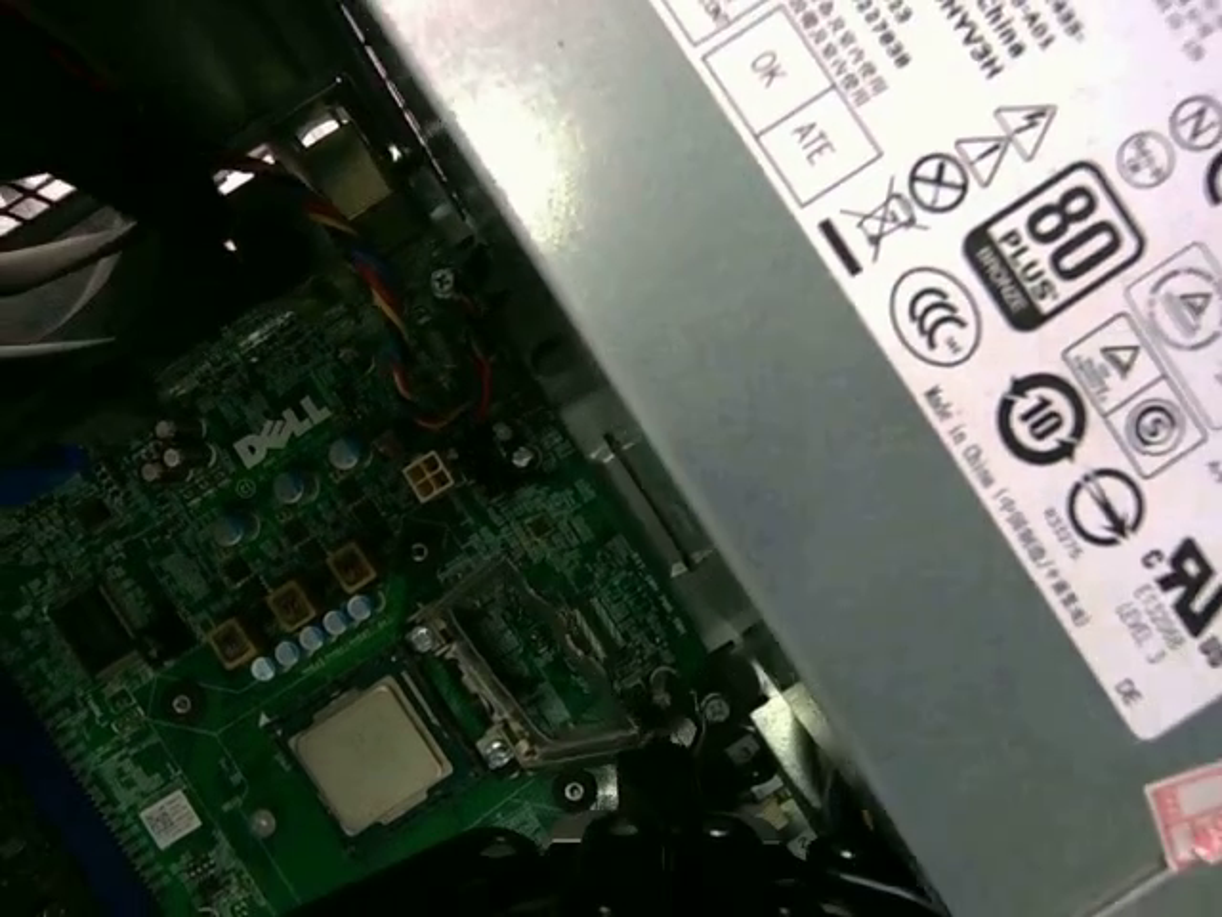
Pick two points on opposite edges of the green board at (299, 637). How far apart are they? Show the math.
Real span ~ 15.9 cm
Edges: (80, 780), (581, 455)
Span in the image = sqrt((581 - 80)**2 + (780 - 455)**2) = 597 px
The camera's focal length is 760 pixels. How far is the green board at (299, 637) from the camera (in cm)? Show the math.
Depth = focal length * real span / span in the image = 760 * 15.9 / 597 = 20.2 cm
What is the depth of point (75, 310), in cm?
13.9
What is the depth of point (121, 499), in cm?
19.8
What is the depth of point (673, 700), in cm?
19.8
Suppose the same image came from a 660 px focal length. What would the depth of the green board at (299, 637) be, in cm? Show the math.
Depth = focal length * real span / span in the image = 660 * 15.9 / 597 = 17.6 cm
